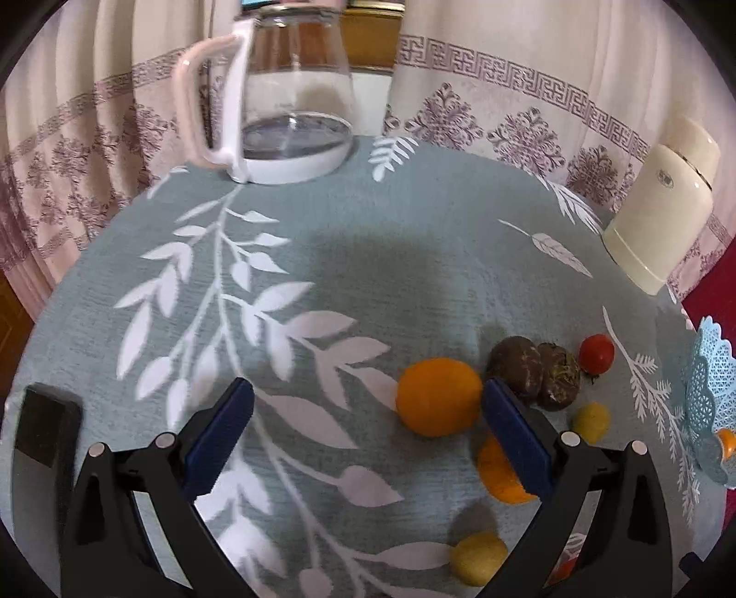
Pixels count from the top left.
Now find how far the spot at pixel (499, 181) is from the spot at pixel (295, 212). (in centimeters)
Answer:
Approx. 26.2 cm.
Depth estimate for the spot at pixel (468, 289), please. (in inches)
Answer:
Approx. 7.4 in.
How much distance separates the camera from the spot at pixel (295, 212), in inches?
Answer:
Approx. 8.8 in.
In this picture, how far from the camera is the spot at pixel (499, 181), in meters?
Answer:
Approx. 0.313 m.
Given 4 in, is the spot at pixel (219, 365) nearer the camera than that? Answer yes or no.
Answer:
No.
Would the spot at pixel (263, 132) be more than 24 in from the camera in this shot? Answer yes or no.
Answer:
No.
